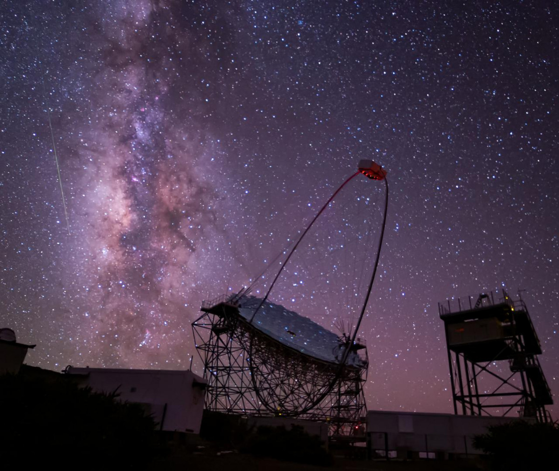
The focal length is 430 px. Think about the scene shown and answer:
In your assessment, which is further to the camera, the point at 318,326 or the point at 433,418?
the point at 318,326

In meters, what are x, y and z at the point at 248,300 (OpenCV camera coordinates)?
(-2.76, 5.73, 37.94)

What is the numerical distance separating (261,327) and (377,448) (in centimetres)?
1412

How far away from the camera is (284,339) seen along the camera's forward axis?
3638cm

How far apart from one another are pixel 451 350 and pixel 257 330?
14671 millimetres

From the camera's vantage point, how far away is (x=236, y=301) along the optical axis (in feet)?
120

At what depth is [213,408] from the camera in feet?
123

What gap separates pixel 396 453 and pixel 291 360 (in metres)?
14.8

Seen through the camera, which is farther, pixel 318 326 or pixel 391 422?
pixel 318 326

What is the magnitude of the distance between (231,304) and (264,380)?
25.2 ft

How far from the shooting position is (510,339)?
28766mm

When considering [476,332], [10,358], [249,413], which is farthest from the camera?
[249,413]

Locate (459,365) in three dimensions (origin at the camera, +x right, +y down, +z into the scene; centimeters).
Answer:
(1263, 913, 3009)

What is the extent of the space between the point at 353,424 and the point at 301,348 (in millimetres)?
10471

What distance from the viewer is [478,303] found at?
98.5ft

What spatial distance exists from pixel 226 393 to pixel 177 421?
54.0 ft

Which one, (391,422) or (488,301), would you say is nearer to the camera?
(391,422)

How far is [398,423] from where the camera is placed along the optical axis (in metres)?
24.8

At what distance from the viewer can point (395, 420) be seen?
2488 cm

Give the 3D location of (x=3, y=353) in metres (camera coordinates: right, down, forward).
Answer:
(-14.31, 6.13, 22.27)

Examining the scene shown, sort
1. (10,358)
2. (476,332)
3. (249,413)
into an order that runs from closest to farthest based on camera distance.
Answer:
(10,358) < (476,332) < (249,413)

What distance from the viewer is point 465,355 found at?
3116 centimetres

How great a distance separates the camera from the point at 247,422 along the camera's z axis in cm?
3328
